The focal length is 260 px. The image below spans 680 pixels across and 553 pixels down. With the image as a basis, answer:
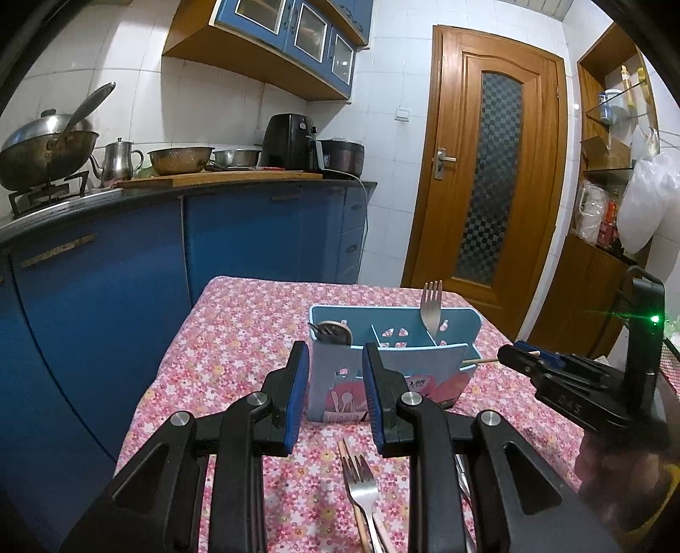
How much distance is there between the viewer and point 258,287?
0.503 m

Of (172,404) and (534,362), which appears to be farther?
(172,404)

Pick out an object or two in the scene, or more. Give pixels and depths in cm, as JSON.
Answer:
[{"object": "fork", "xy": [361, 485], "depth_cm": 17.5}]

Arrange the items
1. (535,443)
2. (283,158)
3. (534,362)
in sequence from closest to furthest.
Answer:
(534,362)
(535,443)
(283,158)

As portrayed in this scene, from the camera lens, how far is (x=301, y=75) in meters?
0.957

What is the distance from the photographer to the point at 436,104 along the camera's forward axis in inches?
45.30

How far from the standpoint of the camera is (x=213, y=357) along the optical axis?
0.297 meters

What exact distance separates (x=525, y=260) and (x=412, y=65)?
1359 millimetres

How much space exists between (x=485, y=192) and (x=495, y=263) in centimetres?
42.2

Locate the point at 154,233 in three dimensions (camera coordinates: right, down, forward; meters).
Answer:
(-0.353, -0.098, 0.405)

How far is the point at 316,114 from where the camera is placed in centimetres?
145.7

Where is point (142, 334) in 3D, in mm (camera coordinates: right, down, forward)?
(-405, 104, 422)

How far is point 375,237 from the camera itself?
63.57 inches

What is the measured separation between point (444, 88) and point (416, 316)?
1.480 m

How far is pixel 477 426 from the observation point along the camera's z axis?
62 mm

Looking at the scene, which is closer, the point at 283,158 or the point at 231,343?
the point at 231,343

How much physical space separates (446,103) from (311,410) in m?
1.558

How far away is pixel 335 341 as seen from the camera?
20.3 cm
